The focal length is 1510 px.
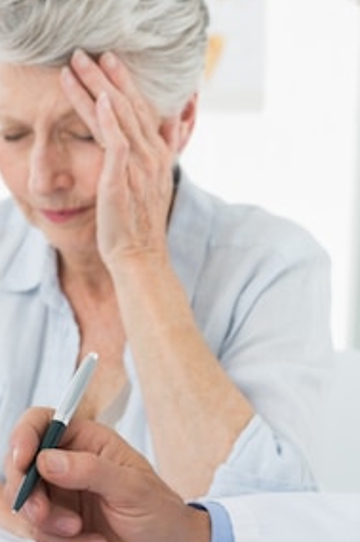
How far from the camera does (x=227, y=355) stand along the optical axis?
159 cm

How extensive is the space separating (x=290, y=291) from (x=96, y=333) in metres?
0.22

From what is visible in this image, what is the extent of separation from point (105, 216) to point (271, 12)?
0.92 m

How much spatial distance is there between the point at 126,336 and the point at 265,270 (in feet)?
0.54

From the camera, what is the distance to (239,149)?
2447 mm

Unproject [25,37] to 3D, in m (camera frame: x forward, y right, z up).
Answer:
(1.53, -0.15, 0.23)

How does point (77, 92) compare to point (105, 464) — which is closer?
point (105, 464)

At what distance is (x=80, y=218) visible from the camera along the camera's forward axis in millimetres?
1604

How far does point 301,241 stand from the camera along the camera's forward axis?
1622 mm

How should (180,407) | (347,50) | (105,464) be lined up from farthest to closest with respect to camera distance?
(347,50) > (180,407) > (105,464)

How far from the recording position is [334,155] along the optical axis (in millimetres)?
2335

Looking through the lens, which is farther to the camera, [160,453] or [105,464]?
[160,453]

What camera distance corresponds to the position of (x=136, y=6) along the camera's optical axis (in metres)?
1.54

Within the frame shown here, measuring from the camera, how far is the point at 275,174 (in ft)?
7.84

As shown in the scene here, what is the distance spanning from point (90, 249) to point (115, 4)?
26cm

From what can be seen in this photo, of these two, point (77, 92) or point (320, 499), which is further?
point (77, 92)

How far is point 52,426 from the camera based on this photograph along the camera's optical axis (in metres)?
1.21

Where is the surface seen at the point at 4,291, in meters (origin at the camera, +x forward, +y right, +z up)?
(1.65, -0.19, -0.02)

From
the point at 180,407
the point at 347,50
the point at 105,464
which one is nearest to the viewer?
the point at 105,464

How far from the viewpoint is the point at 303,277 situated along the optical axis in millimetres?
1603

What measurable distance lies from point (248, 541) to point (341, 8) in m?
1.27

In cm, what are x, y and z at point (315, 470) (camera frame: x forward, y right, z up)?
(159, 14, -21)

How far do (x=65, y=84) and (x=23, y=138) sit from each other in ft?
0.27
